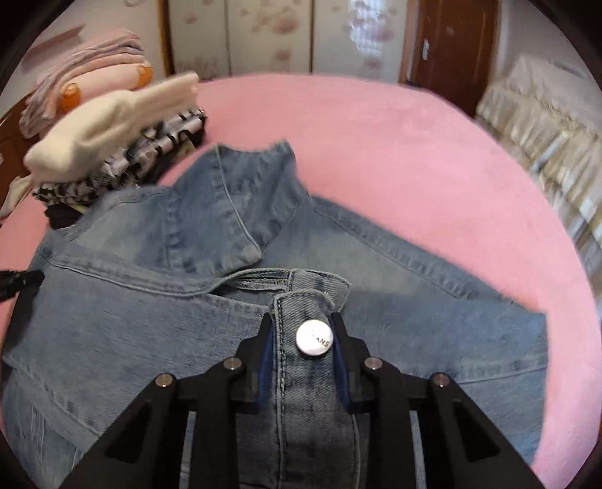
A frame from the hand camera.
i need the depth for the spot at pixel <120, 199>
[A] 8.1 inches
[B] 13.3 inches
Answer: [A] 8.1 inches
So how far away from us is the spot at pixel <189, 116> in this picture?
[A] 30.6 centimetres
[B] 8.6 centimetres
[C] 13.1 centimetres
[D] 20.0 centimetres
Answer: [A] 30.6 centimetres
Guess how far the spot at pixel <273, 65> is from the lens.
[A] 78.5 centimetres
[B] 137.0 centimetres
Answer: [B] 137.0 centimetres
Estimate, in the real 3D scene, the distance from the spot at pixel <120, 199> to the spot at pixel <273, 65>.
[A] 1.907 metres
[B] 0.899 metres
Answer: [A] 1.907 metres
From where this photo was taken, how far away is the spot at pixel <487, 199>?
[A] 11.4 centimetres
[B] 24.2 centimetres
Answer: [B] 24.2 centimetres
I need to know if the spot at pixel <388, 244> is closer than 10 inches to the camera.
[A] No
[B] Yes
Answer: [B] Yes
